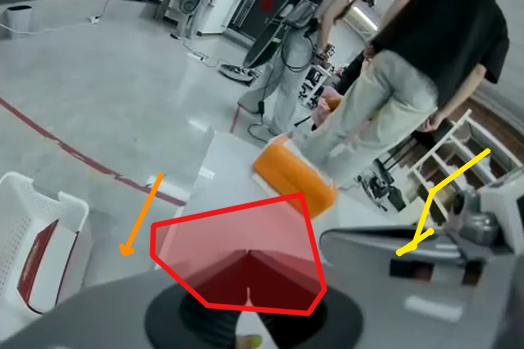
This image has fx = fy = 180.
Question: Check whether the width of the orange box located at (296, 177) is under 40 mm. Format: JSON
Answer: {"result": false}

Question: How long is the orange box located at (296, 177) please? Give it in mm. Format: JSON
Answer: {"result_mm": 153}

